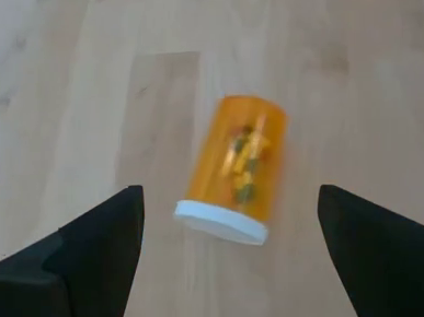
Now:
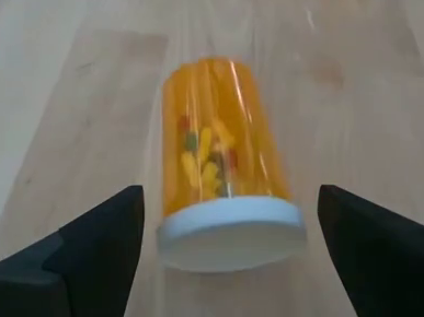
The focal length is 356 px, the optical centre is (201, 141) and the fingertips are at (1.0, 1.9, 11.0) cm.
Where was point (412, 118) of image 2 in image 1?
[409, 95]
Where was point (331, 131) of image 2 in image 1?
[334, 117]
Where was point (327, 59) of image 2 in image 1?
[336, 48]
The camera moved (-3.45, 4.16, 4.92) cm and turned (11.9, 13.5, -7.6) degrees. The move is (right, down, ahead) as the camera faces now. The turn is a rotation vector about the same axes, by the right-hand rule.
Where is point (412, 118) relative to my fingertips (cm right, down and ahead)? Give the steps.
Match in image 1: (409, 95)
Lens distortion: small
Corrected for the turn = (409, 95) rotated by (-11.9, -13.5, 7.6) degrees = (308, 190)
Disparity in x = 308 − 412 = -104 px
Pixels from centre = 308 − 201 = 107 px
Depth = (focal length × move right − pixels from centre × move ahead) ÷ disparity = (356 × (-3.45) − 107 × 4.92) ÷ (-104) = (-1228.2 − 526.44) ÷ (-104) = -1754.64 ÷ (-104) = 16.9 cm
Right of the camera = (x − centre x) × depth ÷ focal length = (412 − 201) × 16.9 ÷ 356 = 10.0 cm
Down from the camera = (y − centre y) × depth ÷ focal length = (118 − 141) × 16.9 ÷ 356 = -1.1 cm
From the fingertips = (right, down, depth) − fingertips = (10.0, -1.1, 16.9) − (1.0, 1.9, 11.0) = (9.0, -3.0, 5.9) cm
If I closed now, would that point be between the fingertips? no
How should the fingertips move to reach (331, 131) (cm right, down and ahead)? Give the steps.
Match in image 1: (334, 117)
Lens distortion: small
Corrected for the turn = (334, 117) rotated by (-11.9, -13.5, 7.6) degrees = (243, 202)
Disparity in x = 243 − 331 = -88 px
Pixels from centre = 243 − 201 = 42 px
Depth = (focal length × move right − pixels from centre × move ahead) ÷ disparity = (356 × (-3.45) − 42 × 4.92) ÷ (-88) = (-1228.2 − 206.64) ÷ (-88) = -1434.84 ÷ (-88) = 16.3 cm
Right of the camera = (x − centre x) × depth ÷ focal length = (331 − 201) × 16.3 ÷ 356 = 6.0 cm
Down from the camera = (y − centre y) × depth ÷ focal length = (131 − 141) × 16.3 ÷ 356 = -0.5 cm
From the fingertips = (right, down, depth) − fingertips = (6.0, -0.5, 16.3) − (1.0, 1.9, 11.0) = (5.0, -2.4, 5.3) cm
If I closed now, would that point be between the fingertips? no
